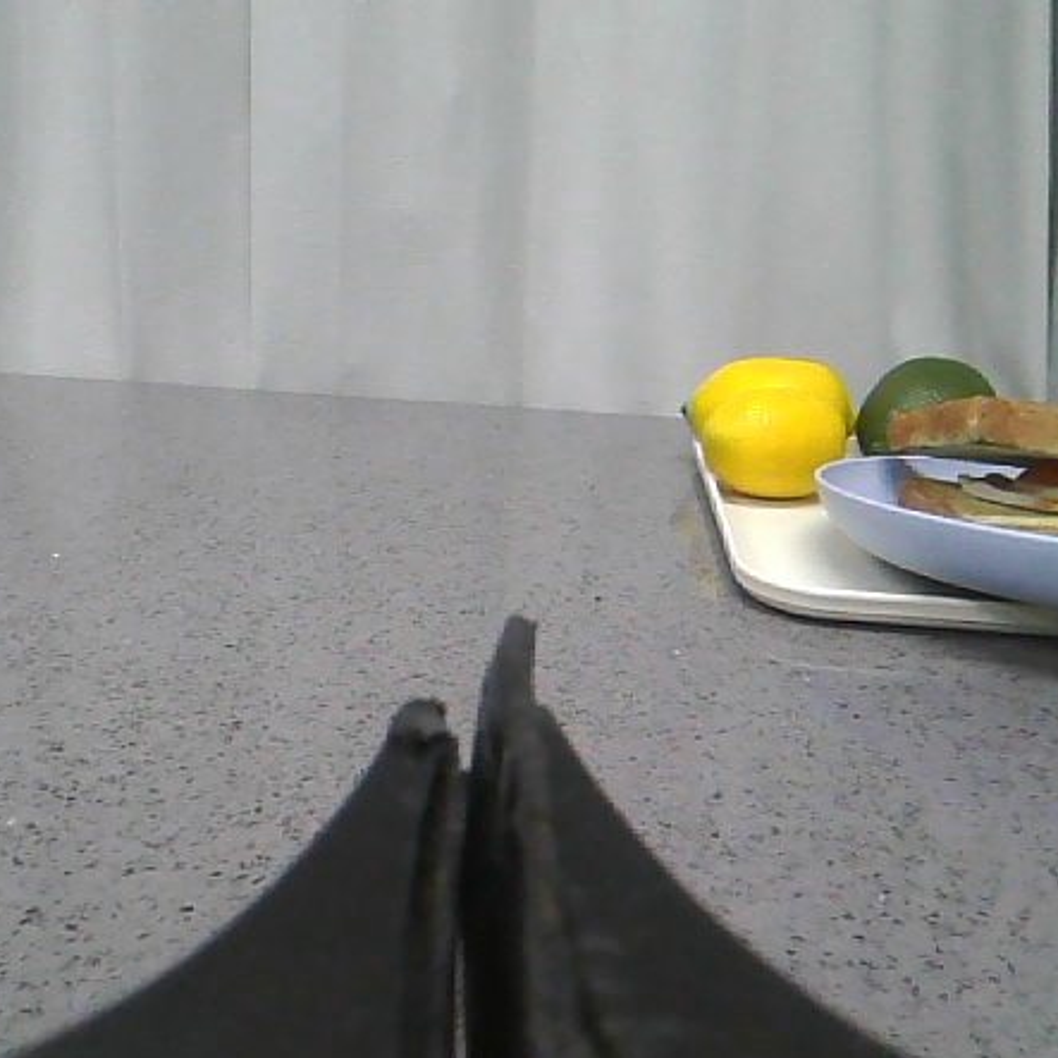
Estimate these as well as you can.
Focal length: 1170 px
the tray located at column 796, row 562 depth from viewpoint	51.0cm
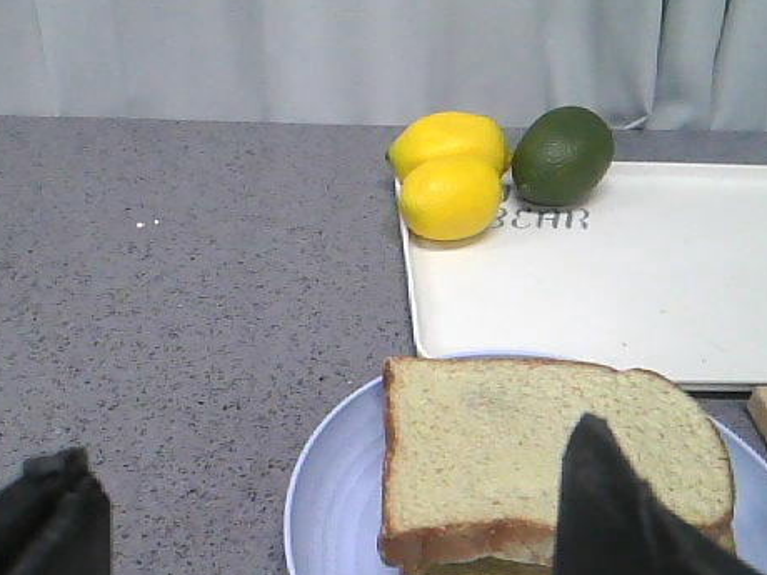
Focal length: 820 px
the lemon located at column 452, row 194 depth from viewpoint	54.3cm
